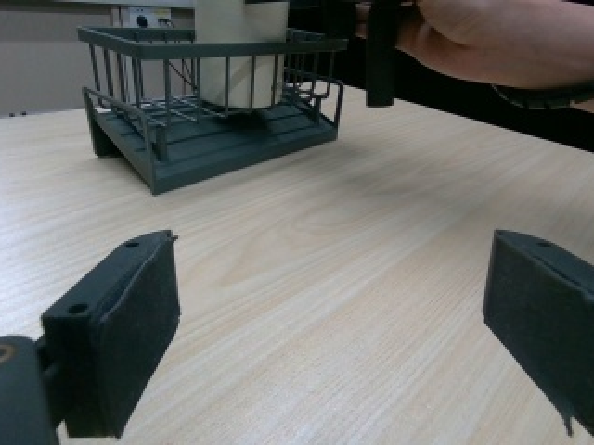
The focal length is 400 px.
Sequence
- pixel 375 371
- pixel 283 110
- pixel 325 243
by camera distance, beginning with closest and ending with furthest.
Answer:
pixel 375 371 → pixel 325 243 → pixel 283 110

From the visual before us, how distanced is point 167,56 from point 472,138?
1.344ft

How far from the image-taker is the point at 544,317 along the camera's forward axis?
3.11 inches

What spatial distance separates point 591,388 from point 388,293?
0.528 feet

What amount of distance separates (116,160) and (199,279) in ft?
0.614

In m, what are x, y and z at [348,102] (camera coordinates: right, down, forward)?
(0.081, -0.190, 0.637)

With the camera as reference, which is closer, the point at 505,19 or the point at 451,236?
the point at 505,19

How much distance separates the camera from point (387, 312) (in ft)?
0.706

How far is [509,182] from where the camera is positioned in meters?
0.400

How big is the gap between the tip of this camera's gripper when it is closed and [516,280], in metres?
0.046

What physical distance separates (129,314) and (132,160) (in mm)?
271

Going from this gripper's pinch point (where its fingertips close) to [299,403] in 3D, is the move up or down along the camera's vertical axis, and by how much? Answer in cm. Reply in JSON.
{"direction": "down", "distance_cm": 6.6}

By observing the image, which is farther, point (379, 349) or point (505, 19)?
point (505, 19)

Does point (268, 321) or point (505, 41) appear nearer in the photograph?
point (268, 321)

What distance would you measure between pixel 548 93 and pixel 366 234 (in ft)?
0.500

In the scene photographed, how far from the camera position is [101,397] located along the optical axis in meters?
0.066

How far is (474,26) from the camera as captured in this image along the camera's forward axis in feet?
0.844

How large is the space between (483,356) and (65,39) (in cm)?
170.2

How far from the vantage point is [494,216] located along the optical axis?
0.329m

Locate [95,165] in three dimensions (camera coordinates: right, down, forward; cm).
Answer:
(-17.0, -4.8, 34.0)

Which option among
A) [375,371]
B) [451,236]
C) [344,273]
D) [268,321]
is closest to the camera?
[375,371]

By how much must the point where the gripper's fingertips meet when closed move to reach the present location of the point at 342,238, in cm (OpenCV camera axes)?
(2.1, 0.3, 16.4)

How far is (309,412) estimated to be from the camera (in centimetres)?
15.9

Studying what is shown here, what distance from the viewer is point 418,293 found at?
0.759ft

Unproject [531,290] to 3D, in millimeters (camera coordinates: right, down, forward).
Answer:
(49, 14, 83)

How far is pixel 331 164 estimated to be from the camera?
0.395m

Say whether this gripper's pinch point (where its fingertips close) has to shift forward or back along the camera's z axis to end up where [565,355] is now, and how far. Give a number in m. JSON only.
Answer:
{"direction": "back", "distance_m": 0.039}
